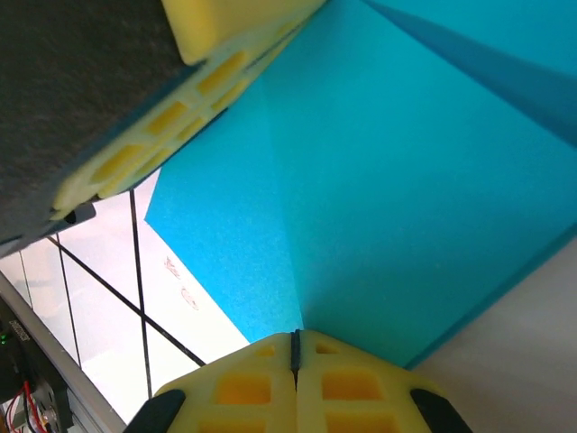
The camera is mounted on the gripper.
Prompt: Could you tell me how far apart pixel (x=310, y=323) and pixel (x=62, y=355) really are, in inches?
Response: roughly 11.0 inches

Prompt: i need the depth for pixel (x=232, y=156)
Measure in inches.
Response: Approximately 3.8 inches.

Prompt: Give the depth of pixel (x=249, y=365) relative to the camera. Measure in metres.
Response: Somewhere near 0.072 metres.

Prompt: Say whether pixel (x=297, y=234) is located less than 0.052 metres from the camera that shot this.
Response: no

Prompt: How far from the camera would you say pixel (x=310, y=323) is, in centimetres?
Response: Maybe 9.3 centimetres.

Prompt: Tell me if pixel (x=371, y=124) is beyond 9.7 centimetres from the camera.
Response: no

